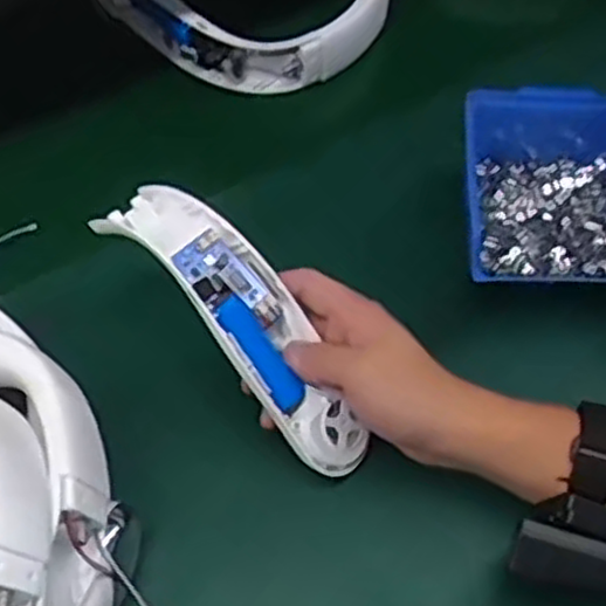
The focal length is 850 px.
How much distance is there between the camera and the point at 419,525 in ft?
1.545

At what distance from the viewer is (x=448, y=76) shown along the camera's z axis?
2.869ft

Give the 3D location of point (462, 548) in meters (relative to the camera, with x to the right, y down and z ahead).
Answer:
(0.091, 0.139, 0.463)

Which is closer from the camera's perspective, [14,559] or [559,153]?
[14,559]

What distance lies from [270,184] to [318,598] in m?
0.315

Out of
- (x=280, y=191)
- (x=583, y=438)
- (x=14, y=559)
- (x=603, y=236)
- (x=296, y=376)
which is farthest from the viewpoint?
(x=280, y=191)

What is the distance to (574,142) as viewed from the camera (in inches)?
23.53

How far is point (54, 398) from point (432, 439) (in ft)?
0.647

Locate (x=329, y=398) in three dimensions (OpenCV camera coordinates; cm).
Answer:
(1.5, 5.5, 47.9)

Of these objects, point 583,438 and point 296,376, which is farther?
point 296,376

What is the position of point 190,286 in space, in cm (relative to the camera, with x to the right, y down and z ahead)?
(-6.0, -0.8, 46.4)

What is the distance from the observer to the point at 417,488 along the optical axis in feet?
1.563

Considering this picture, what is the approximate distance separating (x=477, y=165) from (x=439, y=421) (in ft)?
0.749

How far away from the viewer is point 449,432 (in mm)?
445

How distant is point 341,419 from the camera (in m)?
0.480

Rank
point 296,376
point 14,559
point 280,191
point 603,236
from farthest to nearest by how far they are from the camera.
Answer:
point 280,191, point 603,236, point 296,376, point 14,559

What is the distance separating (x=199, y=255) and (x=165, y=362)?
80mm

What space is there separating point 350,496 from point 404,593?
63 millimetres

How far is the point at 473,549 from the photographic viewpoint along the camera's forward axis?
1.514 feet

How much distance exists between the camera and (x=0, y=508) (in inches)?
14.34

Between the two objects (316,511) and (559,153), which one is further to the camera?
(559,153)

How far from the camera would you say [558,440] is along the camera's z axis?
1.444ft

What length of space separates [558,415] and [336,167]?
255 mm
